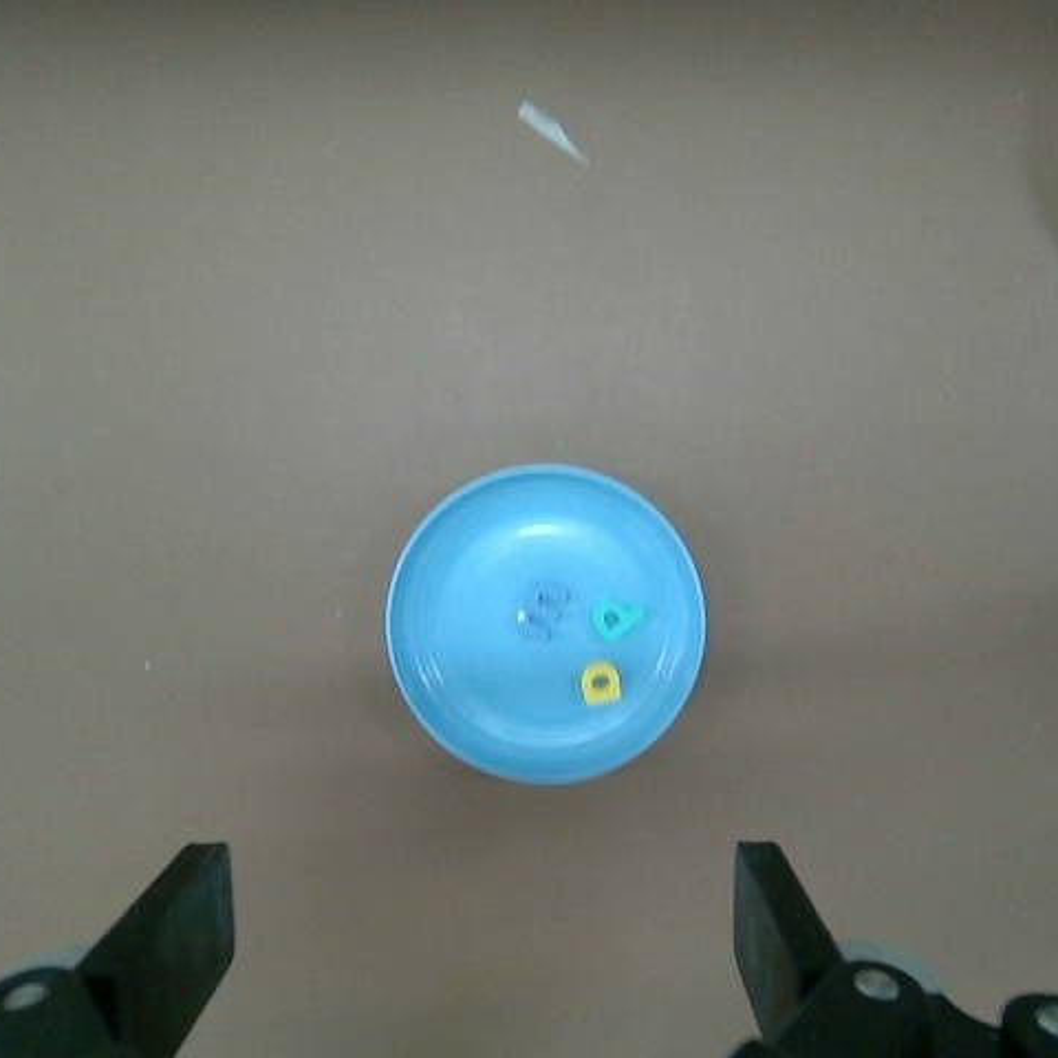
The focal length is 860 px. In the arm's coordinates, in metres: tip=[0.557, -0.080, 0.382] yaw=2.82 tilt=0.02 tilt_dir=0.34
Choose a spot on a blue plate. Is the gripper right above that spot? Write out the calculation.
Blue plate: at (545, 574)
Going straight down, the gripper lands at: (532, 578)
Error right in the picture ≈ 0.009 m
Error up in the picture ≈ 0.002 m
Picture right, in the arm's axes = (cos(yaw), sin(yaw)) = (cos(2.82), sin(2.82)) = (-0.949, 0.316)
Picture up, in the arm's axes = (-sin(yaw), cos(yaw)) = (-0.316, -0.949)
Move = error right * picture right + error up * picture up = 0.009 * (-0.949, 0.316) + 0.002 * (-0.316, -0.949) = (-0.009, 0.001) m
New position = tip + move = (0.557, -0.080) + (-0.009, 0.001) = (0.548, -0.079) m
Distance to move = sqrt((-0.009)^2 + 0.001^2) = 0.009 m
Lined up (within 0.02 m)? 0.009 < 0.02, so yes
